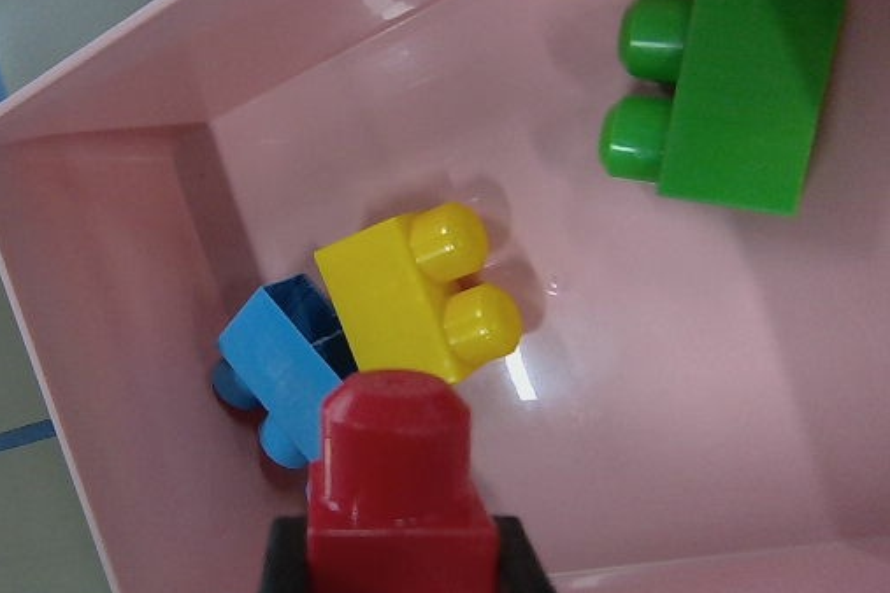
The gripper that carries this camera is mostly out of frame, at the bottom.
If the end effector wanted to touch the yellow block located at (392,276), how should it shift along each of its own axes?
Shift 0.008 m to the right, 0.041 m up and 0.137 m forward.
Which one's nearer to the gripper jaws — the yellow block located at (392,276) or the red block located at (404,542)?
Pretty sure it's the red block.
